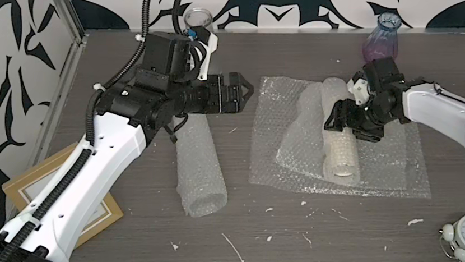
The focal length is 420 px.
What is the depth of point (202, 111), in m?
0.704
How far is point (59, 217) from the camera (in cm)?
43.6
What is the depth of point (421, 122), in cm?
70.0
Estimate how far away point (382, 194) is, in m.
0.922
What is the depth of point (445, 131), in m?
0.641
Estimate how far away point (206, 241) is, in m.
0.864
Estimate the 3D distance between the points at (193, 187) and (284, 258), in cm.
22.8
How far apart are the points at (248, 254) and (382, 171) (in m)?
0.342
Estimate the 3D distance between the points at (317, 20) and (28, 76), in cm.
77.4
